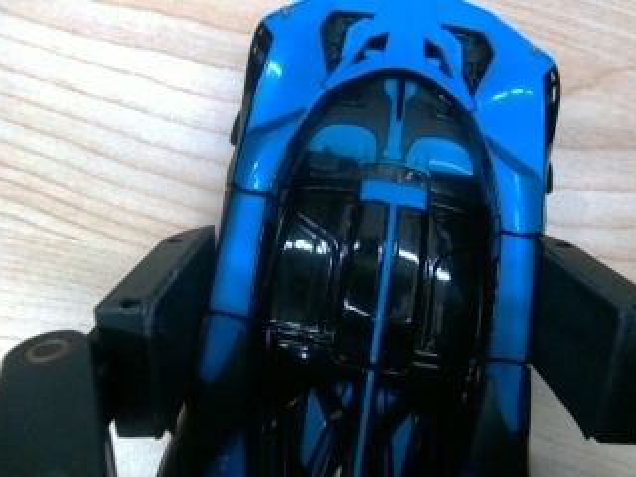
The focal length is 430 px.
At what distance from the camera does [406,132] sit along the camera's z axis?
8.2 centimetres

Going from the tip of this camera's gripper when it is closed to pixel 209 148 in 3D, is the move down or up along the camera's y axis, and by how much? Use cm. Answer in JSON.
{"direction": "up", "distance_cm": 3.2}

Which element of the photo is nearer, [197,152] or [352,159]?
[352,159]

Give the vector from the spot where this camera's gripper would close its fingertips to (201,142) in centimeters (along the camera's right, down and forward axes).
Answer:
(-3.9, -3.4, 0.2)

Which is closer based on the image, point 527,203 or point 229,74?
point 527,203

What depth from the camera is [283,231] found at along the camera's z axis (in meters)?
0.080

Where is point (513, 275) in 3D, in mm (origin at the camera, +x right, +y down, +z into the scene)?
(35, 7, 78)

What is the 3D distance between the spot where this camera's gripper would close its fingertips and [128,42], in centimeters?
8.9

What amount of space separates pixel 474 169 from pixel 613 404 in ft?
0.146

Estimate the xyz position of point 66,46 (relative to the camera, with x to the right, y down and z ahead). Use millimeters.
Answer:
(-71, -54, 120)

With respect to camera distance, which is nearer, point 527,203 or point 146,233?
point 527,203

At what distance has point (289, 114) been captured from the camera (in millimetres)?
81

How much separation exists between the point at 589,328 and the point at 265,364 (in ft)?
0.179

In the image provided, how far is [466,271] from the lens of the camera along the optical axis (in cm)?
7.9

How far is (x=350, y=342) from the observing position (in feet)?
0.250

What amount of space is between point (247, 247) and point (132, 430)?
35 mm

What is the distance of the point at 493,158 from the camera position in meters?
0.080

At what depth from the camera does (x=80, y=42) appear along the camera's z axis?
0.395 ft

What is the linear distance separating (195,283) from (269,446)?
3.2 centimetres

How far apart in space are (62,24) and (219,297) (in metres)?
0.100

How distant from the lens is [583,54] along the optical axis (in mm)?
119

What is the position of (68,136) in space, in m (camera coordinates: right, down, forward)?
(-0.067, -0.027, 0.115)

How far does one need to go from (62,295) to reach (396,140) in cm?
8.9

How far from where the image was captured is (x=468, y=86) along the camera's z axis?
0.268 ft

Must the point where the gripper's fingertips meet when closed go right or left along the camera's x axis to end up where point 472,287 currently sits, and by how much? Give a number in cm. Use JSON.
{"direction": "right", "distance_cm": 1.9}
